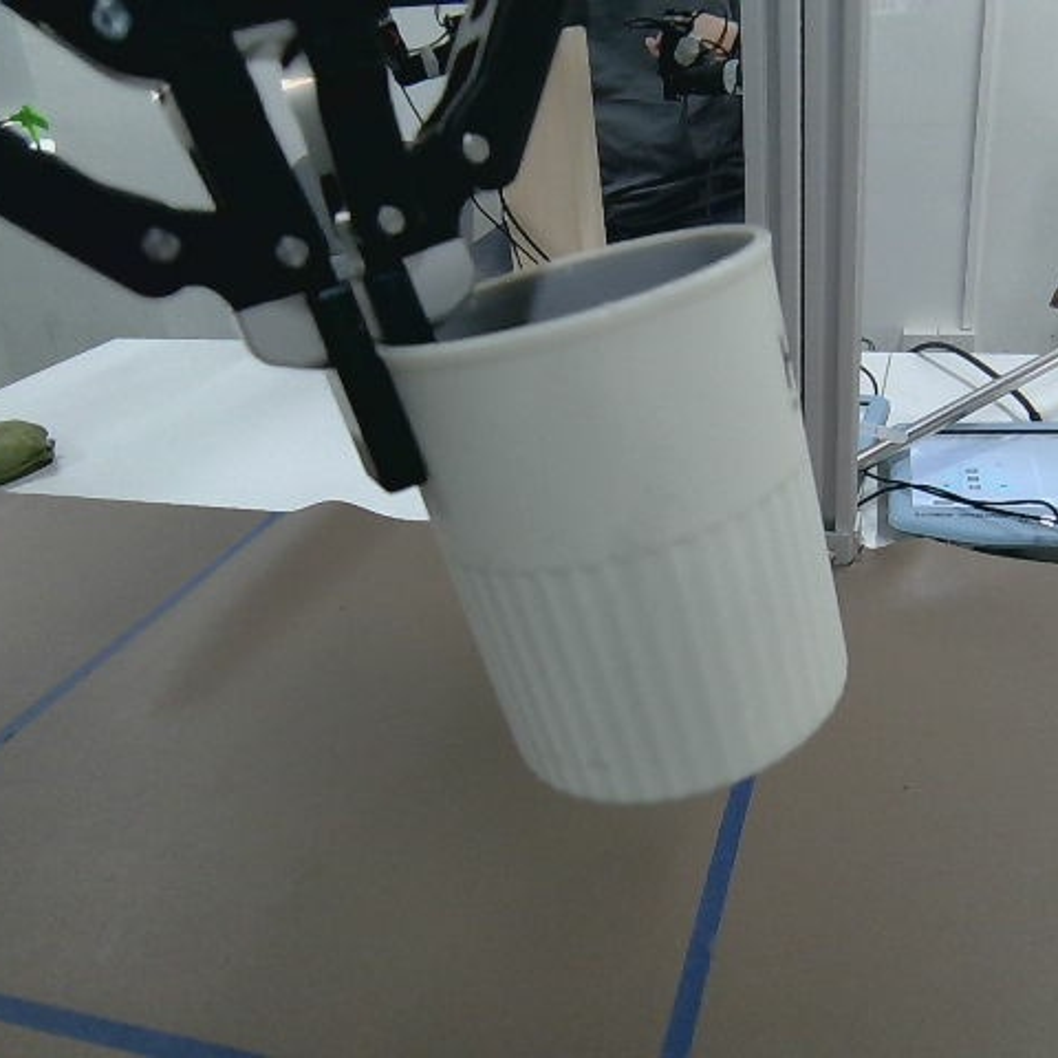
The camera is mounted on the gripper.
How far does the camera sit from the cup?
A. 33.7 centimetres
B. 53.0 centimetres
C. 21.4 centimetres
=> C. 21.4 centimetres
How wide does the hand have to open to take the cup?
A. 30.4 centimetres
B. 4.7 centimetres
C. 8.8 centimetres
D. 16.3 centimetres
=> C. 8.8 centimetres
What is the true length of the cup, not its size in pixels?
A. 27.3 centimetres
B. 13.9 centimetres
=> B. 13.9 centimetres
